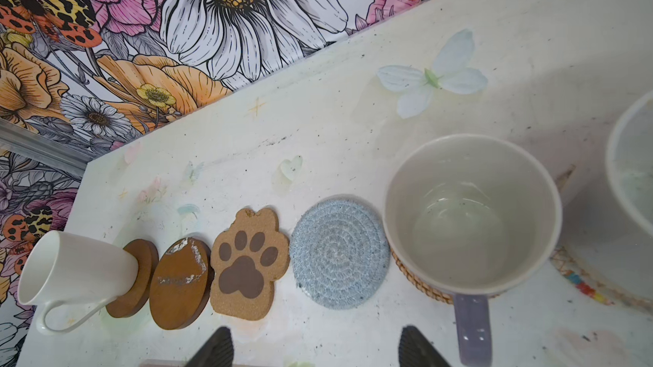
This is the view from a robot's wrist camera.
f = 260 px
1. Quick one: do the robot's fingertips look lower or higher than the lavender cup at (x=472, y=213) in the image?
lower
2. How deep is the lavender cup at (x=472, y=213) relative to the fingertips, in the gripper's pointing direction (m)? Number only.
0.120
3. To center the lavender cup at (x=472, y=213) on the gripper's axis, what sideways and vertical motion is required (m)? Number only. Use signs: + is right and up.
(0.127, -0.022)
